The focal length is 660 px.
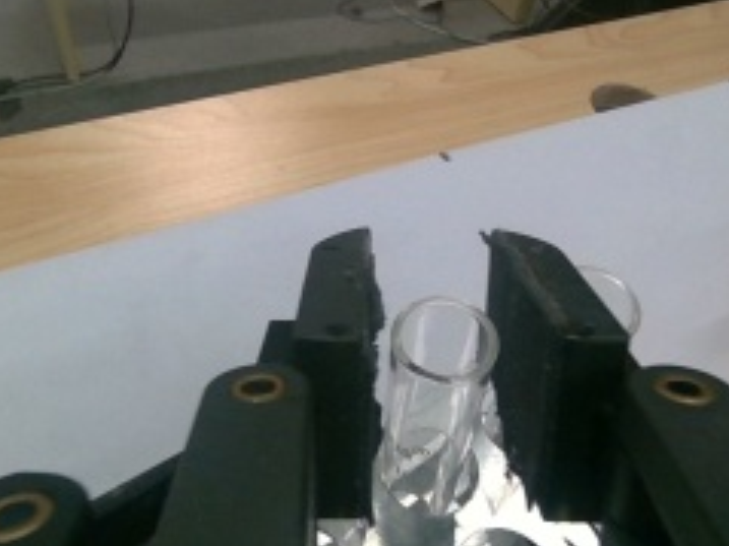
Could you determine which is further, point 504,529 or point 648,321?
point 648,321

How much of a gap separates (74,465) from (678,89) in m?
0.39

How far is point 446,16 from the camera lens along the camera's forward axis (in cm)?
180.0

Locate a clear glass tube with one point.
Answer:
[443, 355]

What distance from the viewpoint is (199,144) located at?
0.32 meters

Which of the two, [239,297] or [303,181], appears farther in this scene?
[303,181]

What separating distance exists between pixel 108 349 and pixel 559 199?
19.4cm

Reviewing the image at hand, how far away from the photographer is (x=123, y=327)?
0.22 metres

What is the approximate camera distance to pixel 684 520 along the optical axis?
0.187 ft

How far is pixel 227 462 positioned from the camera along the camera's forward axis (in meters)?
0.06

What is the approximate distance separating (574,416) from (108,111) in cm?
146.3

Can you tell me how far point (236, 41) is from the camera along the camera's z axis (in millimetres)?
1612

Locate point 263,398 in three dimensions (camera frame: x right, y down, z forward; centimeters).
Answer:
(-1.1, 1.4, 7.1)

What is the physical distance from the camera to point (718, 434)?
2.54 inches

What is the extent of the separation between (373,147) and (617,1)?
1245 mm

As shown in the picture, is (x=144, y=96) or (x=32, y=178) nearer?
(x=32, y=178)

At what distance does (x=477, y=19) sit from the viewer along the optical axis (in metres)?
1.81

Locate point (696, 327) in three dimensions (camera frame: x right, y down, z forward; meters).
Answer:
(0.127, 0.021, 0.252)
